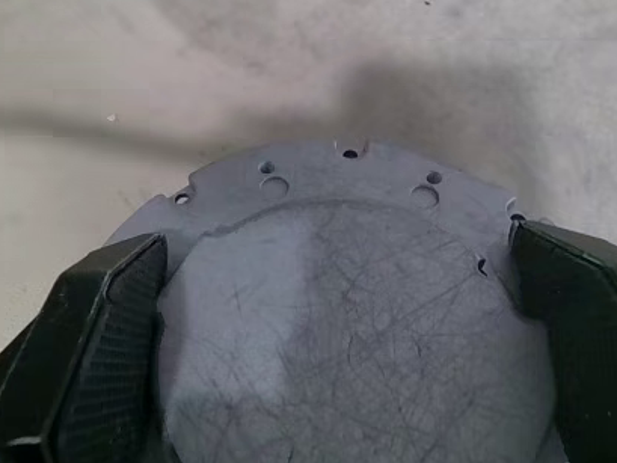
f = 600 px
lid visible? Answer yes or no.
yes
